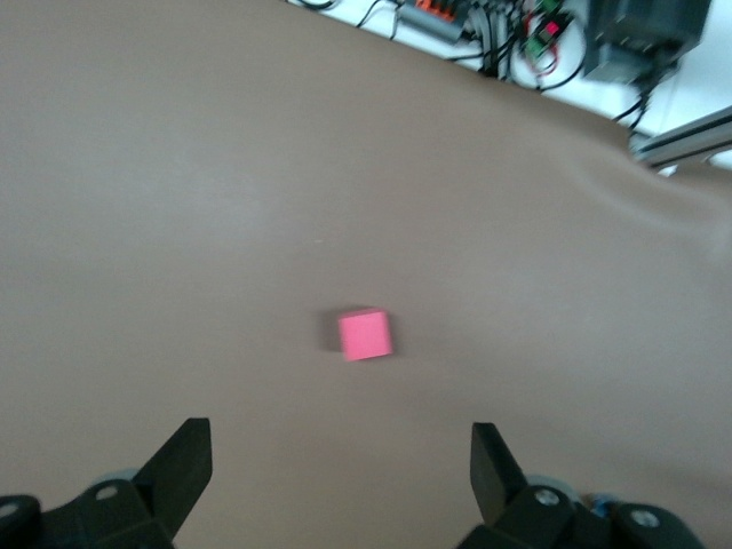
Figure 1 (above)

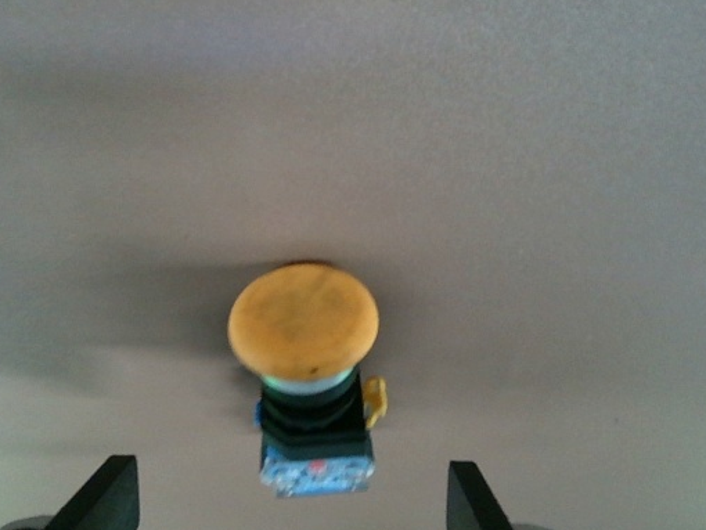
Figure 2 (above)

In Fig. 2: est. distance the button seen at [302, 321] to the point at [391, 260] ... 34 mm
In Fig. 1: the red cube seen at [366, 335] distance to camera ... 603 mm
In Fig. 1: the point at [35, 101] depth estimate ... 613 mm
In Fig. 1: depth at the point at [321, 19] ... 641 mm
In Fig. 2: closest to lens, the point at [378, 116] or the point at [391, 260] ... the point at [378, 116]
